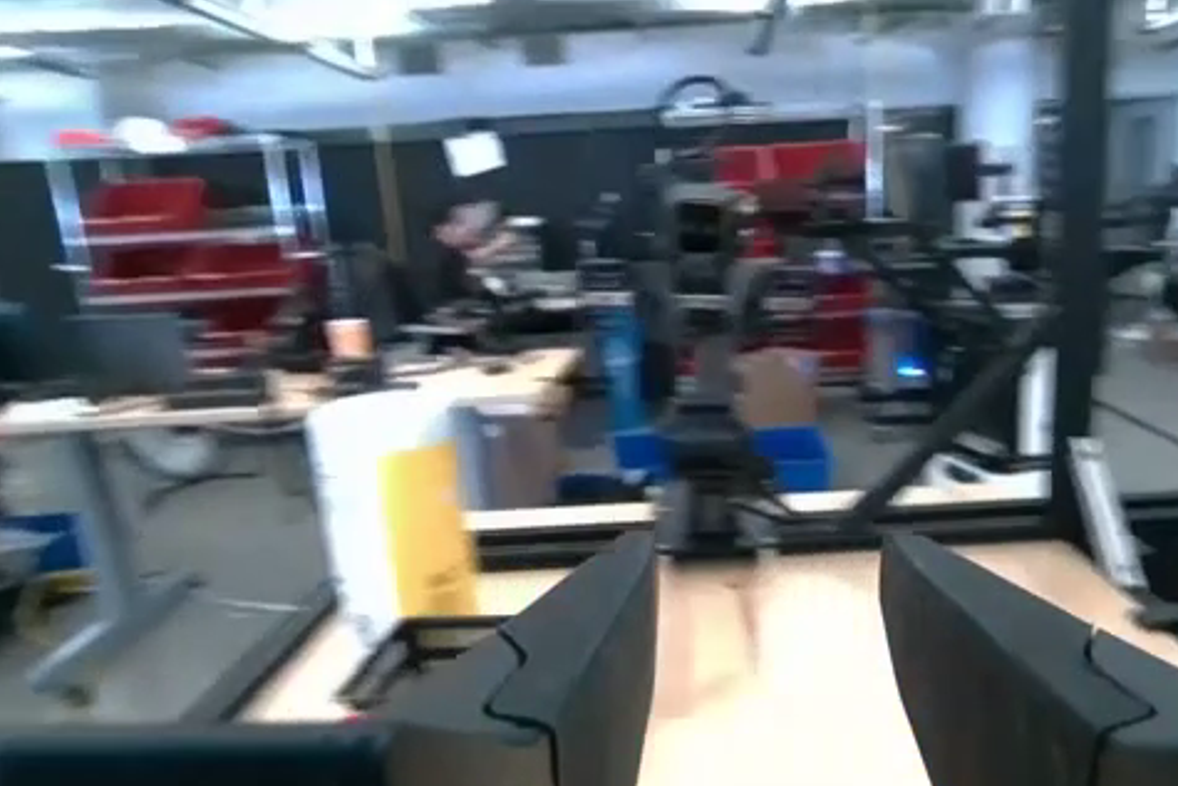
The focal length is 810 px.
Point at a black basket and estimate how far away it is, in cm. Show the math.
Pixel: (427, 640)
Endpoints: (337, 696), (468, 615)
Size in pixels = √((468 - 337)² + (696 - 615)²) = 154 px
Physical size ≈ 11.2 cm
Distance from the camera = focal length × physical size / size in pixels = 810 × 11.2 / 154 = 58.9 cm
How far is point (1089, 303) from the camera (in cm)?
75.5
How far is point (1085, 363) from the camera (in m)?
0.770
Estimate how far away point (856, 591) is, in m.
0.734
